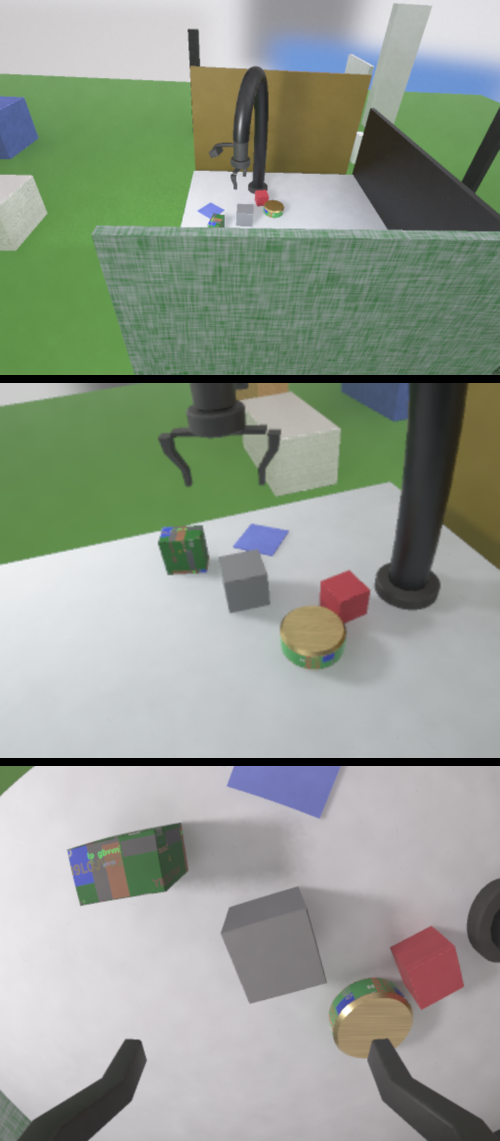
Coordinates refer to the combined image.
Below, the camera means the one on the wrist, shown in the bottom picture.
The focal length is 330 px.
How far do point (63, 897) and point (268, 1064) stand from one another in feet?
0.95

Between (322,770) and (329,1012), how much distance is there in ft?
0.75

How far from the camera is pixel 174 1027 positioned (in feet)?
1.13

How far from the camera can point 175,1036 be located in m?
0.35

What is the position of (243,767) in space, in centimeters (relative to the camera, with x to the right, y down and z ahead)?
(-0.7, -14.6, 22.7)

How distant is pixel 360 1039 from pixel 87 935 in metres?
0.29

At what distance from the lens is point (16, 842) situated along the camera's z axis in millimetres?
258

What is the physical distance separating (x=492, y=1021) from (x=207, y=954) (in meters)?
0.36

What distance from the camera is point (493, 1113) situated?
1.392ft

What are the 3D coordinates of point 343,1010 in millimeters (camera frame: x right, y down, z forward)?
(86, 52, 290)

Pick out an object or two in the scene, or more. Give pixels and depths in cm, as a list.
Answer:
- box (129, 864): 19.9 cm
- can (370, 1016): 28.7 cm
- cube (273, 946): 23.0 cm

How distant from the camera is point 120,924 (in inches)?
11.60

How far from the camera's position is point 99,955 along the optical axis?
310mm

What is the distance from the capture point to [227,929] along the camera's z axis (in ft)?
0.76

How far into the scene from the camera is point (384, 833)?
0.812ft
